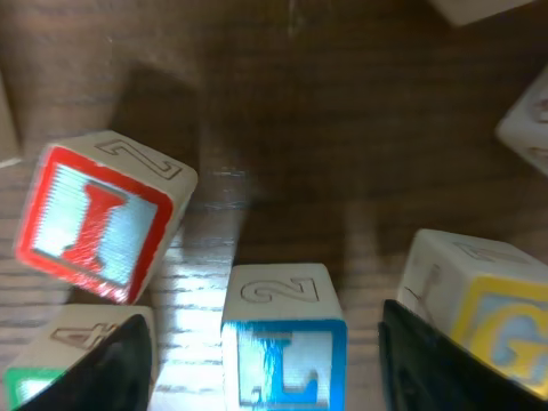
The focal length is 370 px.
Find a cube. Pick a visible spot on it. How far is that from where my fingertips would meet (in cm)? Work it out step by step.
Where the fingertips would meet: pixel (253, 340), depth ~ 9.5 cm
Cube: pixel (284, 327), depth ~ 8.8 cm
Forward = object depth - fingertip depth = 8.8 - 9.5 = -0.7 cm
Right of the fingertips ~ 0.7 cm
Down from the fingertips ~ -0.5 cm
Distance = sqrt(forward**2 + right**2 + down**2) = sqrt((-0.7)**2 + 0.7**2 + (-0.5)**2) = 1.1 cm
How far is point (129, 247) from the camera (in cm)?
8.5
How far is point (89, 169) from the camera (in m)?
0.080
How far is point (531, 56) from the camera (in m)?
0.101
